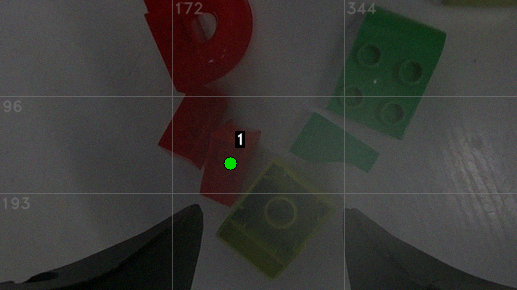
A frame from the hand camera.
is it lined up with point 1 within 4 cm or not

yes

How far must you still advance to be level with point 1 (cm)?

1.5 cm

